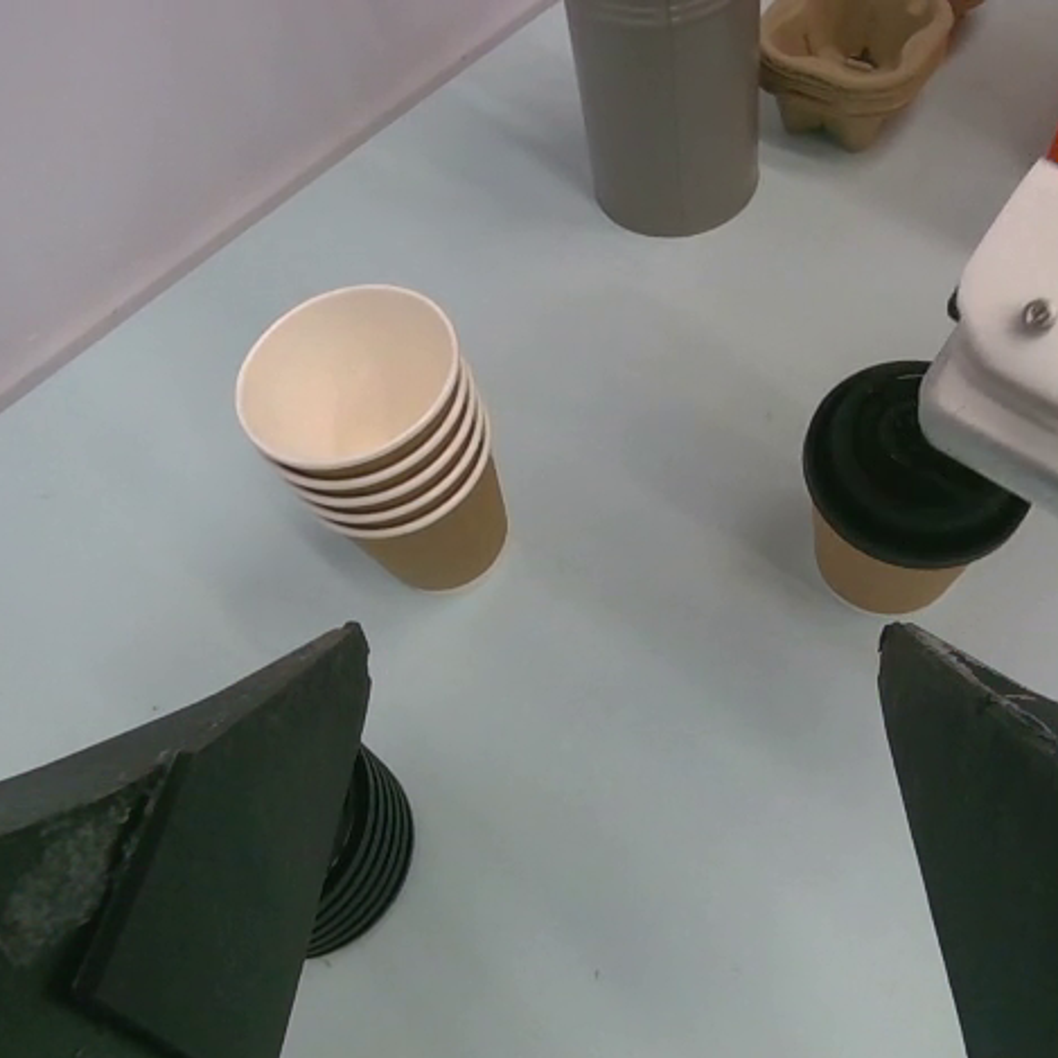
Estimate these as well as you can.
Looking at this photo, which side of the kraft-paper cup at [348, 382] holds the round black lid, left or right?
Right.
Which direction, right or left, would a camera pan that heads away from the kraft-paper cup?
Right.
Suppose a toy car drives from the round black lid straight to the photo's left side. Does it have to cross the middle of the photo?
Yes.
